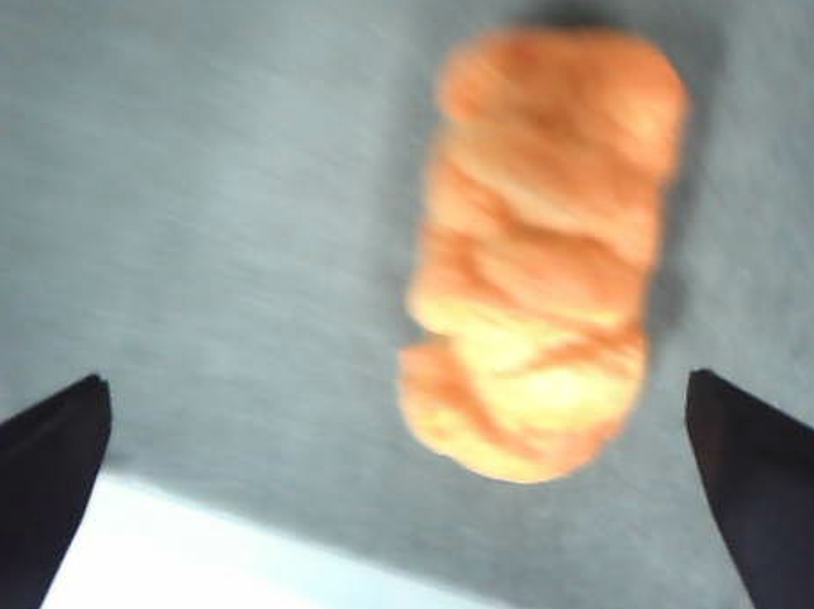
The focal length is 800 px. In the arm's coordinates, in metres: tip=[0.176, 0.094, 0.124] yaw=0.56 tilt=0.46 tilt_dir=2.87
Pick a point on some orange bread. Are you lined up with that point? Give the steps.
Orange bread: pixel (544, 253)
Going straight down, the gripper lands at: (489, 322)
Offset right in the image ≈ 0.012 m
Offset up in the image ≈ 0.016 m
Image right, in the arm's axes = (cos(yaw), sin(yaw)) = (cos(0.56), sin(0.56)) = (0.847, 0.531)
Image up, in the arm's axes = (-sin(yaw), cos(yaw)) = (-0.531, 0.847)
Move = offset right × image right + offset up × image up = 0.012 × (0.847, 0.531) + 0.016 × (-0.531, 0.847) = (0.002, 0.020) m
New position = tip + move = (0.176, 0.094) + (0.002, 0.020) = (0.178, 0.114) m
Distance to move = √(0.002² + 0.020²) = 0.02010 m
Lined up (within 0.02 m)? 0.02010 ≥ 0.02, so no
